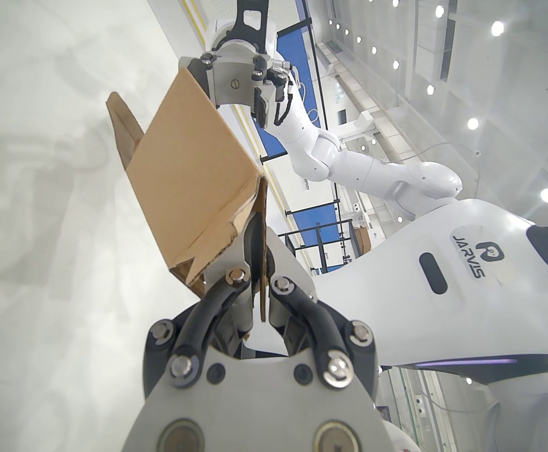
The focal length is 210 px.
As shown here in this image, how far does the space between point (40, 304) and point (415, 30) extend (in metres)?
5.857

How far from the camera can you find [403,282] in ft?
1.125

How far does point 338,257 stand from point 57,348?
3875mm

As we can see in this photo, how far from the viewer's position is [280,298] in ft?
0.275

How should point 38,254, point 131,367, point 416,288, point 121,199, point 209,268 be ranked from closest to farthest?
point 209,268 → point 38,254 → point 131,367 → point 121,199 → point 416,288

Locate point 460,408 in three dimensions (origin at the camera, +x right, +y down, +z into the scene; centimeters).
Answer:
(393.0, 353.6, 352.6)

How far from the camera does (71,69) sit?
22.5cm

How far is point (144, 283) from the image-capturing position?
277mm

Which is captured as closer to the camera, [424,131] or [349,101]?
[424,131]

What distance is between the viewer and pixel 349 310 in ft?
1.310

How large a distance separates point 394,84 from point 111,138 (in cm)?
647.7

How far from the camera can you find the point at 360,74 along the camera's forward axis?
536.5 centimetres

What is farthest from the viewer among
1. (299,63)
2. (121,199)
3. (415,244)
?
(299,63)

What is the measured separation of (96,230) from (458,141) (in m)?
5.245

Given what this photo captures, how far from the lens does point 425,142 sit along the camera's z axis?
13.895ft

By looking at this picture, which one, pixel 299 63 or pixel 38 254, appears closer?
pixel 38 254

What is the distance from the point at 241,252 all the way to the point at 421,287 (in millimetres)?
352

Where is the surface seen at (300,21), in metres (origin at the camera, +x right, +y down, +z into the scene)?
(0.405, -2.183, 2.016)

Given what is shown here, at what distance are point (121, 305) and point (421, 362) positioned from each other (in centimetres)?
45.9

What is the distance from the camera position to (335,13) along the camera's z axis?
519.8 centimetres

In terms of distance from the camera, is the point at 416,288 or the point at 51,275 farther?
the point at 416,288

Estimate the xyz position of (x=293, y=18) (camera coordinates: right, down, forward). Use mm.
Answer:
(342, -2305, 2095)

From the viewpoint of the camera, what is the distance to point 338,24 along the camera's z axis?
17.608 feet
